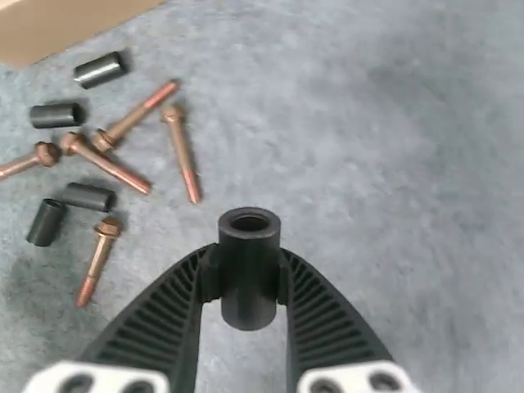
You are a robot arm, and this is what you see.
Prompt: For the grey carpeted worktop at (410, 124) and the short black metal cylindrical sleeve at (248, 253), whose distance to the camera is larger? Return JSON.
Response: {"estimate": "grey carpeted worktop"}

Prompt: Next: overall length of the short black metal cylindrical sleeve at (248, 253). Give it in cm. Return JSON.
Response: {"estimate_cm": 4.4}

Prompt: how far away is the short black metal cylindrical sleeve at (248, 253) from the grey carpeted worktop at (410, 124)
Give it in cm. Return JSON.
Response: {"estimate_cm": 20.0}

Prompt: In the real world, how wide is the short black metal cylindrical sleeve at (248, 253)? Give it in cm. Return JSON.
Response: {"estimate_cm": 1.9}

